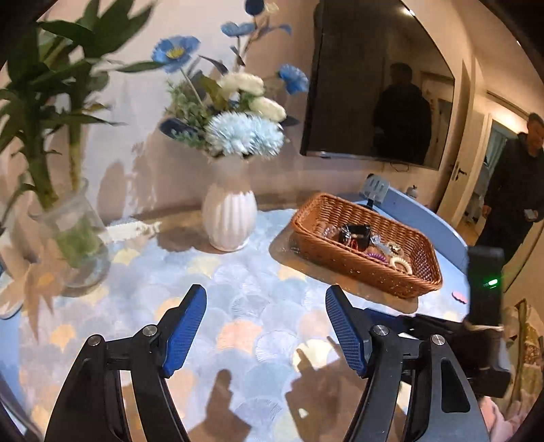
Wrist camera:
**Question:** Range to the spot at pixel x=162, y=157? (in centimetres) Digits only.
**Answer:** 33.7

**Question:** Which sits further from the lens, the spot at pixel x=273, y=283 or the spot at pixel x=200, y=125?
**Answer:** spot at pixel x=273, y=283

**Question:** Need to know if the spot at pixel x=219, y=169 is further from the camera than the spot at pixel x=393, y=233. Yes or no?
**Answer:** No.

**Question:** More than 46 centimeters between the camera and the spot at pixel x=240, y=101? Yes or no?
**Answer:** No.

